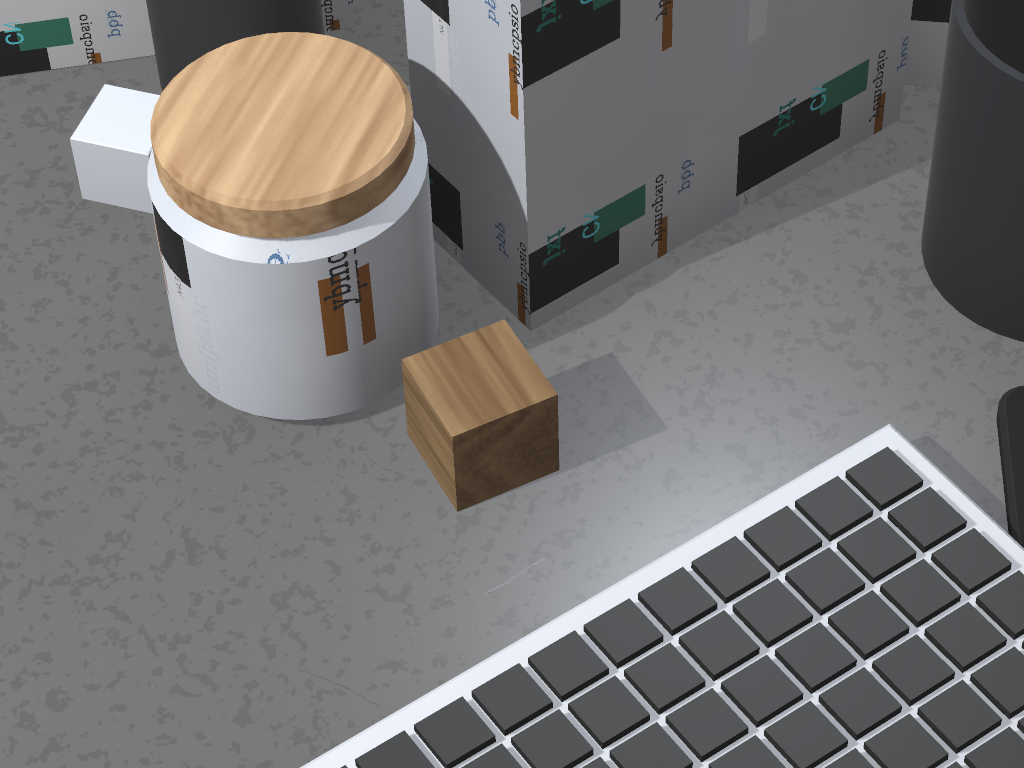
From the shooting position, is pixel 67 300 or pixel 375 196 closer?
pixel 375 196

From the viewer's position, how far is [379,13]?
0.927 metres

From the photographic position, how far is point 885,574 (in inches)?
28.88

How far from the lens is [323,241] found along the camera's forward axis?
74.1cm

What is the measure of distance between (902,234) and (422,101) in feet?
0.544

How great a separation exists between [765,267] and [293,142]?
175 mm

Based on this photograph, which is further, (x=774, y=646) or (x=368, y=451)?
(x=368, y=451)

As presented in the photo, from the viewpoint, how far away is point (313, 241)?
2.429 ft

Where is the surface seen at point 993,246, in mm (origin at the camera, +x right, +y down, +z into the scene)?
(147, -42, 790)

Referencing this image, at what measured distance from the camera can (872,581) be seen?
732mm

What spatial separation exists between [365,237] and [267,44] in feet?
0.239

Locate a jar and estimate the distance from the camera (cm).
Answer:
[294, 224], 73.3 cm

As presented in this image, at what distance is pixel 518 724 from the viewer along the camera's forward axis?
70.2cm

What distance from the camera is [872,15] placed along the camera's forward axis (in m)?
0.832

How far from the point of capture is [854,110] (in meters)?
0.860

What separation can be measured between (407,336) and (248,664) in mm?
116

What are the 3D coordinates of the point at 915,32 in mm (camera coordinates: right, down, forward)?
(137, -119, 875)

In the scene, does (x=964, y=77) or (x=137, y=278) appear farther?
(x=137, y=278)
